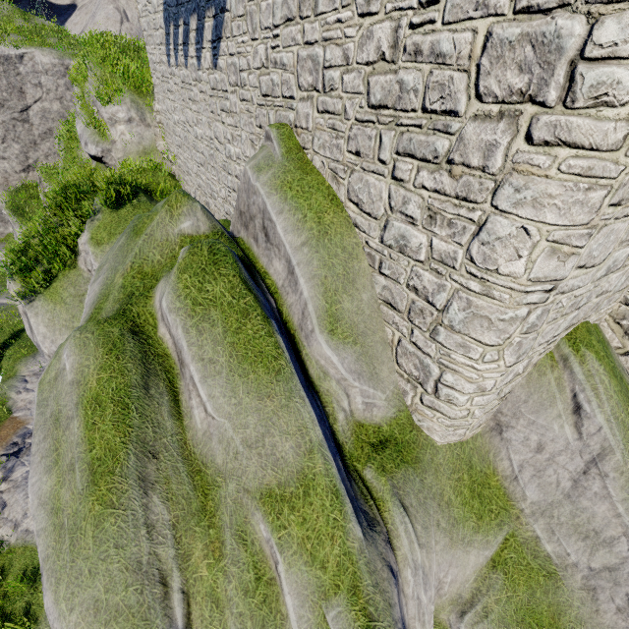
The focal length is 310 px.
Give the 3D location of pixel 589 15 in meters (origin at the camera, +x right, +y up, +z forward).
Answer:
(1.97, 2.15, 2.26)

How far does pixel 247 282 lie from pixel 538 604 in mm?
6330

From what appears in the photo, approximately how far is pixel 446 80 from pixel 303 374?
4.02 meters

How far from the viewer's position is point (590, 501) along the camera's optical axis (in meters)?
4.58

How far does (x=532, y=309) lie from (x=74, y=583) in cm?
554

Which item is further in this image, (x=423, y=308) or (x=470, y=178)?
(x=423, y=308)

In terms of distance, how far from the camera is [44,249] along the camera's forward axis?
43.9ft

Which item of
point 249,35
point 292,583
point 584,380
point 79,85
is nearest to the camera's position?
point 292,583

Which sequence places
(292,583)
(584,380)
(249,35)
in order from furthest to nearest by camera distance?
(249,35), (584,380), (292,583)

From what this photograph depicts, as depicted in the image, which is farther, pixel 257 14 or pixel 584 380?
pixel 257 14

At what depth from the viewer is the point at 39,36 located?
989 inches

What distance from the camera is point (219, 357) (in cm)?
386

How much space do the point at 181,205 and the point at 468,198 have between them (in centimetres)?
452

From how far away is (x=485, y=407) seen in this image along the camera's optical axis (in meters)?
4.66

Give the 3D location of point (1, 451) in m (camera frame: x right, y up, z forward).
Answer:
(-13.58, -5.95, 13.65)

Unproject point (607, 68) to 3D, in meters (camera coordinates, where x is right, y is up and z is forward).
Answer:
(2.16, 1.82, 2.32)

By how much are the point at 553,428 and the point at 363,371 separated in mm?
2986

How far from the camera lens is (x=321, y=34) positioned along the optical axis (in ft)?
15.1

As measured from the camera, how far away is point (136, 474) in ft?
11.2

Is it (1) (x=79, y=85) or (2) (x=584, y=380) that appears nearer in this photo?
(2) (x=584, y=380)

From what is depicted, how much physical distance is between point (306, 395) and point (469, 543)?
12.3 feet

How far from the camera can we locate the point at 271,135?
5.88m

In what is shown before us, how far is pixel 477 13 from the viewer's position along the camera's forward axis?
9.32 feet
